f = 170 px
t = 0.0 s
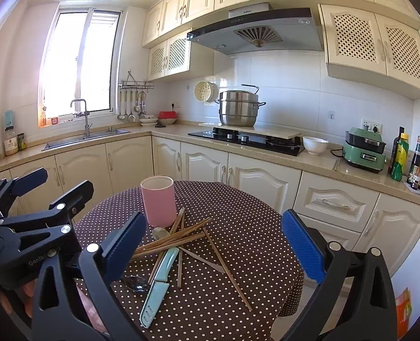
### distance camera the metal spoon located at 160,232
34.2 centimetres

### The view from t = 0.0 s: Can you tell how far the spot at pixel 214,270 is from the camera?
28.2 centimetres

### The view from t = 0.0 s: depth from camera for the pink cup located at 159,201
37.1 centimetres

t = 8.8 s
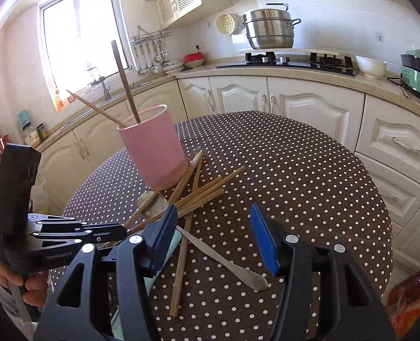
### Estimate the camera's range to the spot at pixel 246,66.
70.4 centimetres

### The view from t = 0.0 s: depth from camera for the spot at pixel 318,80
90.0 centimetres

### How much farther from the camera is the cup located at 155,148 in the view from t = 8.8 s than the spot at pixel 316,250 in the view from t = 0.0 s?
15.4 centimetres

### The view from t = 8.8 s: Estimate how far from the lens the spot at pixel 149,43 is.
129.9 centimetres

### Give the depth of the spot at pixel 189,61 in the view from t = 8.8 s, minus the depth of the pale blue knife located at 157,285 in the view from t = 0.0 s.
123.9 centimetres

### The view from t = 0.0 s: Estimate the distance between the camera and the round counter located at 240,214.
45.8 centimetres

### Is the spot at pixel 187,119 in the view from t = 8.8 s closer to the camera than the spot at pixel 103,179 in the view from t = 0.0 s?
nope

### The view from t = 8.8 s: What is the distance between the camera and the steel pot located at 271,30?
59.9 centimetres

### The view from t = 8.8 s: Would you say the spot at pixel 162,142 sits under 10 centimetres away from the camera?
nope

